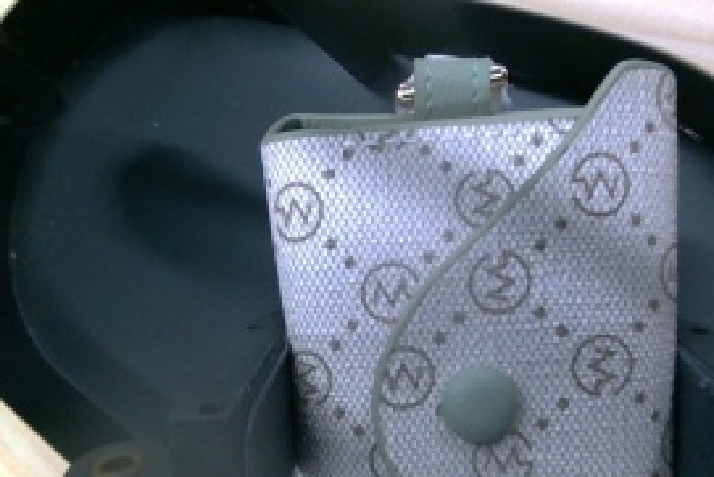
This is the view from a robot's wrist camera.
With 12 o'clock as straight ahead, which is closer to the direction of the grey patterned key pouch for a viewer at the camera looking where it looks: 9 o'clock or 3 o'clock? Answer: 3 o'clock
Scanning the photo from top to bottom, which of the green snap button near (478, 407) or the grey patterned key pouch would you reach first? Answer: the grey patterned key pouch
Starting a slow upward pan at the bottom of the picture, which would a viewer see before the other: the grey patterned key pouch or the green snap button near (478, 407)? Answer: the green snap button
